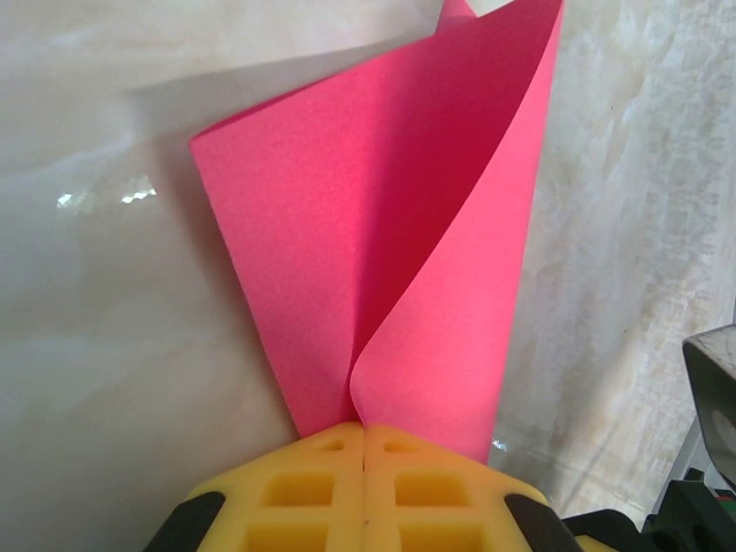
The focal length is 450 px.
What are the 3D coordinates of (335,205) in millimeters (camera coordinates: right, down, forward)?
(-4, -12, 76)

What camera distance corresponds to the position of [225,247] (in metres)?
0.068

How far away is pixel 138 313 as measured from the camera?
2.40 inches

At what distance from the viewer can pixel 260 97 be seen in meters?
0.068

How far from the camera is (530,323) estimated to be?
14.2cm

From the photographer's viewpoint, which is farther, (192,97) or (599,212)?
(599,212)

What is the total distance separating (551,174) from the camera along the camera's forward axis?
0.451 feet

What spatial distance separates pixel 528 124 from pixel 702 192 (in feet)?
0.852

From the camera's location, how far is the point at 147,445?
64 millimetres

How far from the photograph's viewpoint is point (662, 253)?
0.776 ft

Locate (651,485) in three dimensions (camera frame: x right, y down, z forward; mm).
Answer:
(196, 139, 302)

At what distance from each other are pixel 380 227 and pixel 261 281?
2.4 centimetres

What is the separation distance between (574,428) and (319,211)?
161 mm

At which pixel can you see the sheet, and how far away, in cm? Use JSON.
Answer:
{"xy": [391, 231], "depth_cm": 8.3}

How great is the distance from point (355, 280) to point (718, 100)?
30.6 cm

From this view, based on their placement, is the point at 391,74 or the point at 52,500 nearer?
the point at 52,500

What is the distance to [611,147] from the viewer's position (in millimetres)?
167
